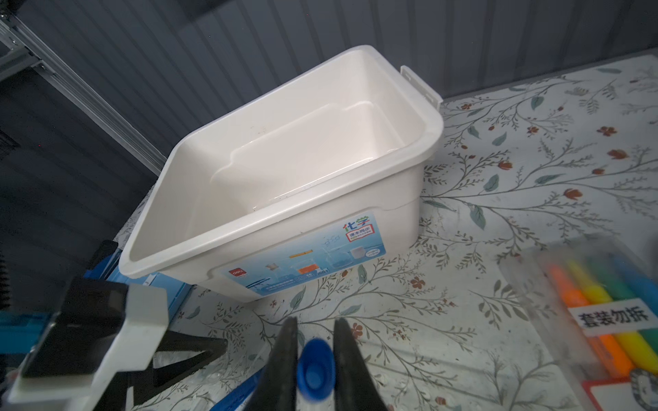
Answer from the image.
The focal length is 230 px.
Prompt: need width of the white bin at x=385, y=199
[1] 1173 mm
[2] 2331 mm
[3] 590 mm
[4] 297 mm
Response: [4] 297 mm

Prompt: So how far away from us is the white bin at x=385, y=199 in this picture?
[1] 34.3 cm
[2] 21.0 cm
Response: [2] 21.0 cm

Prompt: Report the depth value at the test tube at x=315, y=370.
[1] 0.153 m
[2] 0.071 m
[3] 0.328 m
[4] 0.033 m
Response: [2] 0.071 m

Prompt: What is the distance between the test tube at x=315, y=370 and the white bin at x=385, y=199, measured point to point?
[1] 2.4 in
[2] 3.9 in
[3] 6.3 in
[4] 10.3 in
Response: [3] 6.3 in

